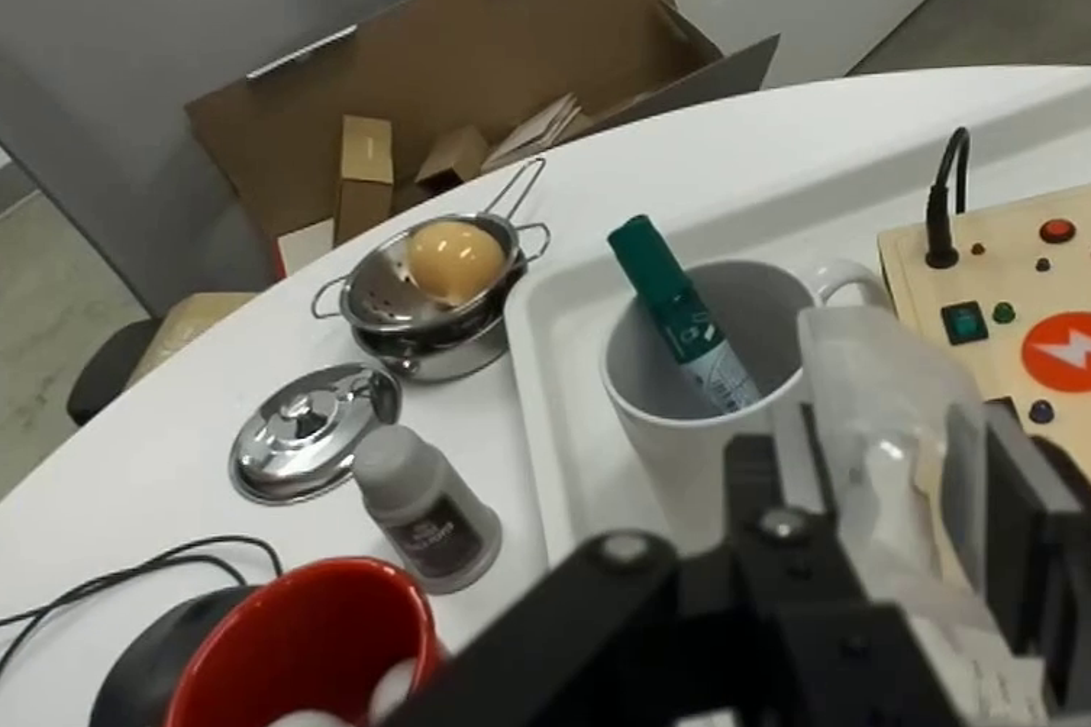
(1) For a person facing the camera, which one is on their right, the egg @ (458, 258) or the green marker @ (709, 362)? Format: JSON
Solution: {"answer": "the egg"}
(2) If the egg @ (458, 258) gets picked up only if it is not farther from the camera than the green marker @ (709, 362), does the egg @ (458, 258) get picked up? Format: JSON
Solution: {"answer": "no"}
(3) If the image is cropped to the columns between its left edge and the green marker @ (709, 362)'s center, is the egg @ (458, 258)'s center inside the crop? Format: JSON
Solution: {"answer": "yes"}
